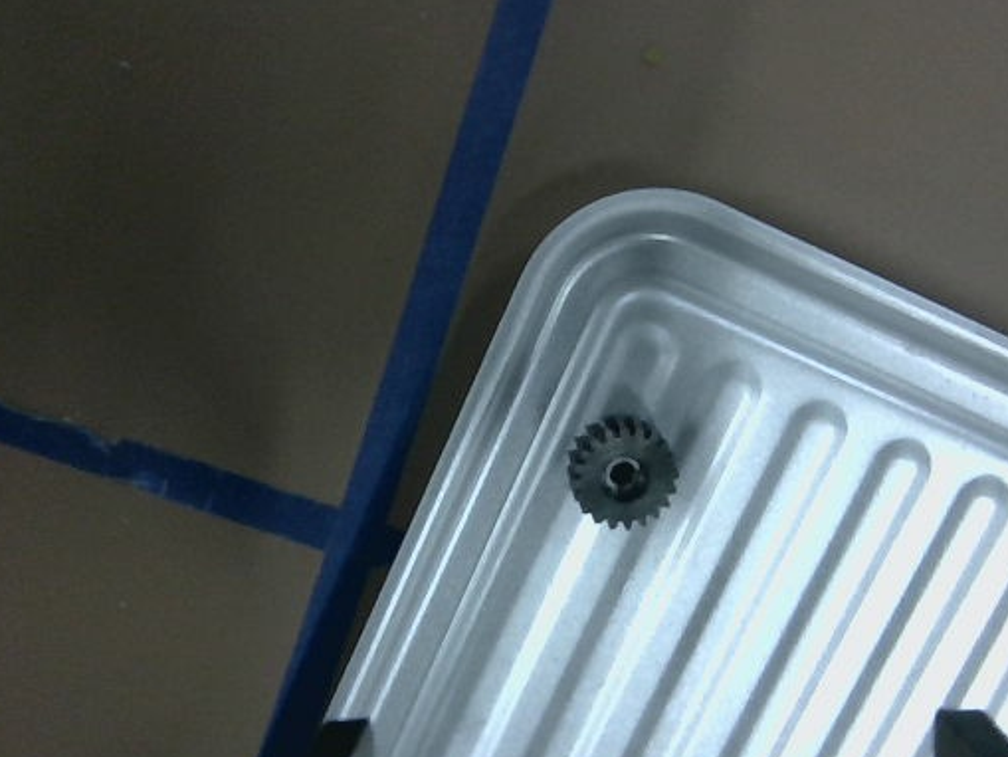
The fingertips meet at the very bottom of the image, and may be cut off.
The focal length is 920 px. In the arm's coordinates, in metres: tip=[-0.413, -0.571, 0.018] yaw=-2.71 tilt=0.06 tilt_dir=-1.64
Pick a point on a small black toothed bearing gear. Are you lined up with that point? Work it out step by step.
Small black toothed bearing gear: at (622, 468)
Going straight down, the gripper lands at: (630, 658)
Error right in the image ≈ -0.001 m
Error up in the image ≈ 0.042 m
Image right, in the arm's axes = (cos(yaw), sin(yaw)) = (cos(-2.71), sin(-2.71)) = (-0.908, -0.418)
Image up, in the arm's axes = (-sin(yaw), cos(yaw)) = (0.418, -0.908)
Move = error right × image right + error up × image up = -0.001 × (-0.908, -0.418) + 0.042 × (0.418, -0.908) = (0.018, -0.038) m
Goal = tip + move = (-0.413, -0.571) + (0.018, -0.038) = (-0.395, -0.609) m
Length of the move = √(0.018² + (-0.038)²) = 0.042 m
Lined up (within 0.02 m)? 0.042 ≥ 0.02, so no
